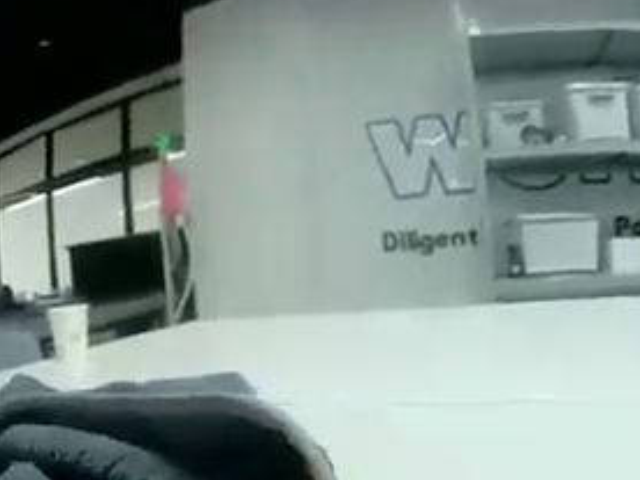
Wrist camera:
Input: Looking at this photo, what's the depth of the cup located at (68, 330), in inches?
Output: 27.6 in
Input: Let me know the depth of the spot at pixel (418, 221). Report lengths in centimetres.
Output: 265.5 cm
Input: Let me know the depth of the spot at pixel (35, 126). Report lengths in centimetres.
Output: 412.0 cm
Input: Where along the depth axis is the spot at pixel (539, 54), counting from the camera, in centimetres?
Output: 217.2 cm
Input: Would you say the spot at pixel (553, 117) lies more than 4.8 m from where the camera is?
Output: no
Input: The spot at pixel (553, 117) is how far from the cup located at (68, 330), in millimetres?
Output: 2043 mm
